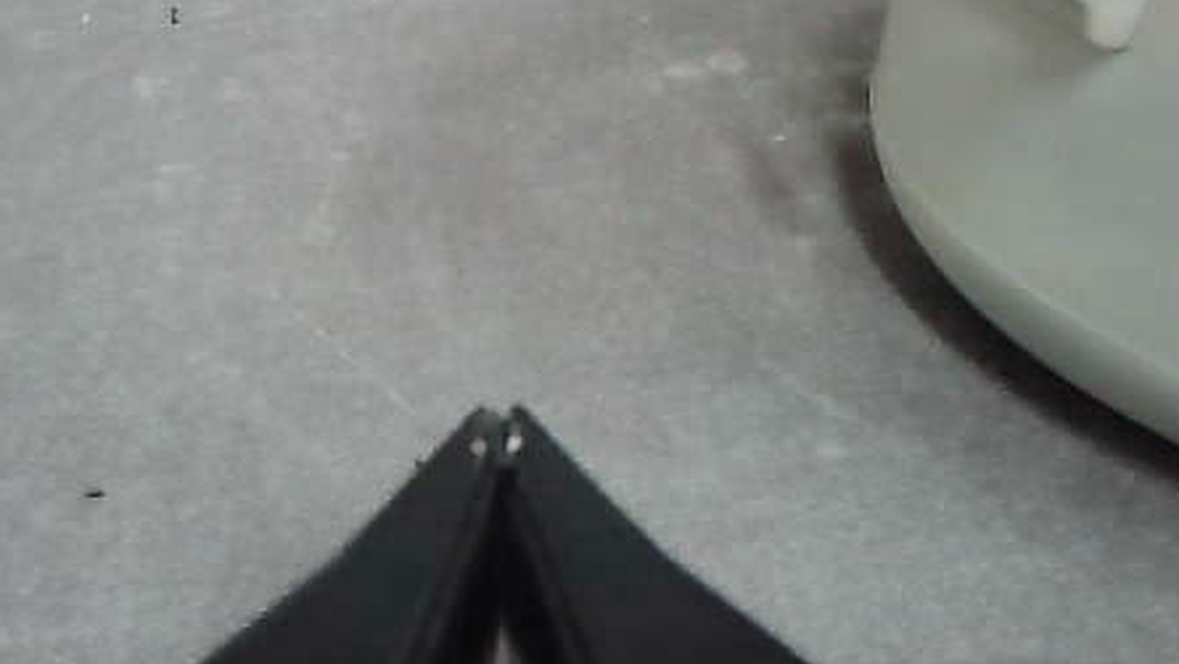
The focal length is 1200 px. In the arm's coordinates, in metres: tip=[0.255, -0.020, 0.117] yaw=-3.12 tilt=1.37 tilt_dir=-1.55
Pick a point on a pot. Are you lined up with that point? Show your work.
Pot: pixel (1098, 83)
Spot straight below the gripper: below the picture
Error right in the picture ≈ 0.118 m
Error up in the picture ≈ 0.114 m
Picture right, in the arm's axes = (cos(yaw), sin(yaw)) = (cos(-3.12), sin(-3.12)) = (-1.000, -0.022)
Picture up, in the arm's axes = (-sin(yaw), cos(yaw)) = (0.022, -1.000)
Move = error right · picture right + error up · picture up = 0.118 · (-1.000, -0.022) + 0.114 · (0.022, -1.000) = (-0.115, -0.117) m
New position = tip + move = (0.255, -0.020) + (-0.115, -0.117) = (0.140, -0.137) m
Distance to move = √((-0.115)² + (-0.117)²) = 0.164 m
Lined up (within 0.02 m)? 0.164 ≥ 0.02, so no
